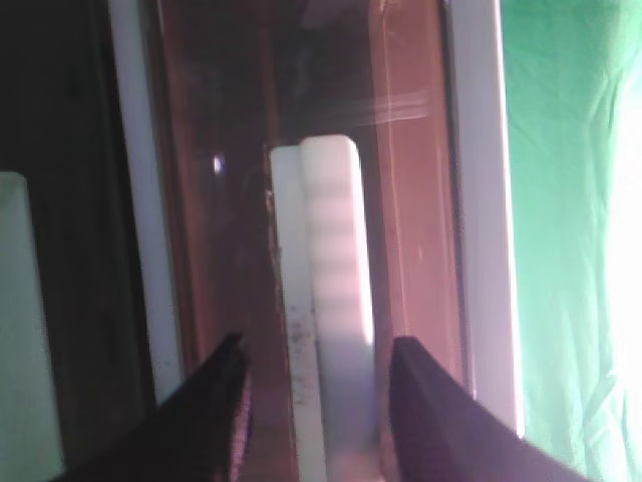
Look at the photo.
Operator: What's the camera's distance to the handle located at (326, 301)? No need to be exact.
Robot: around 10 centimeters
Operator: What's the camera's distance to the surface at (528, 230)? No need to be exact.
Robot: around 37 centimeters
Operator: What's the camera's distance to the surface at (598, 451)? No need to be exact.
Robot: around 38 centimeters
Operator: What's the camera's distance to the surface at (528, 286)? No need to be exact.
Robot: around 37 centimeters
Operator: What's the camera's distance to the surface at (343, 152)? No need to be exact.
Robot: around 10 centimeters
